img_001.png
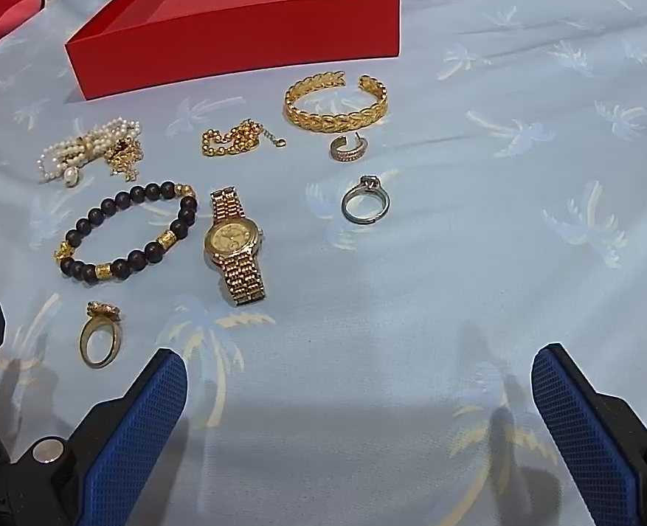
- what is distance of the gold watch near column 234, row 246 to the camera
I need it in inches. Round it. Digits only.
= 7
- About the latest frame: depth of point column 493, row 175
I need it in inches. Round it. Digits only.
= 8
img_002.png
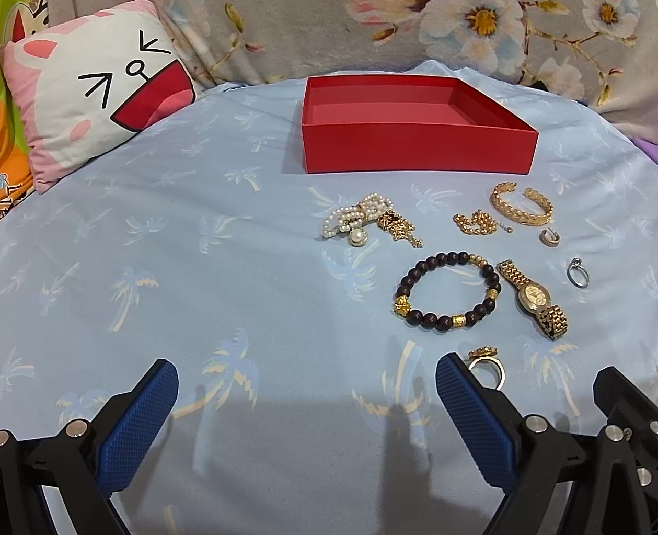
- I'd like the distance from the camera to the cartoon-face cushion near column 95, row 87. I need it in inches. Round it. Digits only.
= 14
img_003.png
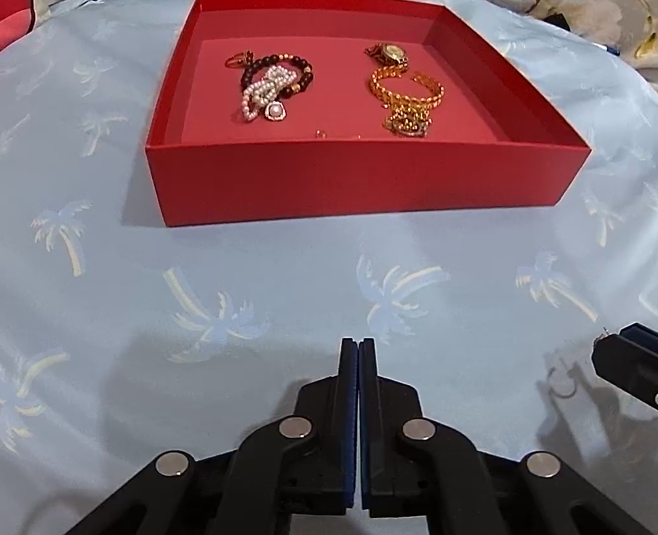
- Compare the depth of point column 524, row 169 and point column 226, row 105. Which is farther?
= point column 226, row 105
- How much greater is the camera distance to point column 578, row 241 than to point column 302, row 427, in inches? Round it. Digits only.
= 5
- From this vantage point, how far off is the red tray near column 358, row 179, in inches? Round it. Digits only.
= 7
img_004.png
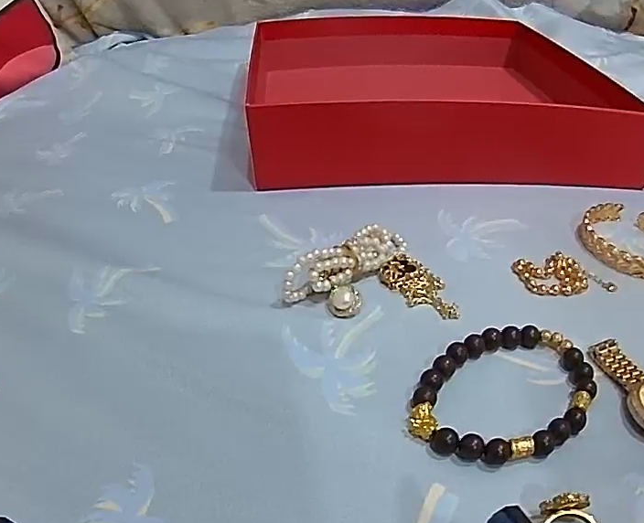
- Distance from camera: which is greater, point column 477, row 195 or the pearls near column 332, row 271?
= point column 477, row 195
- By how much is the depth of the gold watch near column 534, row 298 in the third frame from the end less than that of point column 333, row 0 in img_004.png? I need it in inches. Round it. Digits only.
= 18
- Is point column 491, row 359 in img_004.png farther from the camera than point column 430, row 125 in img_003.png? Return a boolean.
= False
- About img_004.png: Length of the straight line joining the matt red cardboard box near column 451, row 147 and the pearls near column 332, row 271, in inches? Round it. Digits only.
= 4
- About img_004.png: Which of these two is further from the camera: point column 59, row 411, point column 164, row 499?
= point column 59, row 411
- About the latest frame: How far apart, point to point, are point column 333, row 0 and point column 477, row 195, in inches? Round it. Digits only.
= 16
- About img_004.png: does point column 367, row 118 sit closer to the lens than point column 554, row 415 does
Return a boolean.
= False
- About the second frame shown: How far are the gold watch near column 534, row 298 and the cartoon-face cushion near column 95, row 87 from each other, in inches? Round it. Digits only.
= 24
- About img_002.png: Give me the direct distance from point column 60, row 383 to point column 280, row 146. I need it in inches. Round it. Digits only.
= 12
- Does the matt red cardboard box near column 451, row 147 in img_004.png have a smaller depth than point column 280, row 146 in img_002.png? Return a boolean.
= True
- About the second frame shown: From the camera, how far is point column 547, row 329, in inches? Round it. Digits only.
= 6
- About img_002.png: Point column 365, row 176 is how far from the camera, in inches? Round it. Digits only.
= 11
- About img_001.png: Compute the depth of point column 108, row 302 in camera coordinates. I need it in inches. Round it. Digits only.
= 7
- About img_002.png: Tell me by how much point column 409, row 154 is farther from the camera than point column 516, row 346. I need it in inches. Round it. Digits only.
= 5
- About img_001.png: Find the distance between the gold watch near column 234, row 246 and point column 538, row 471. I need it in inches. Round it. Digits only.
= 5
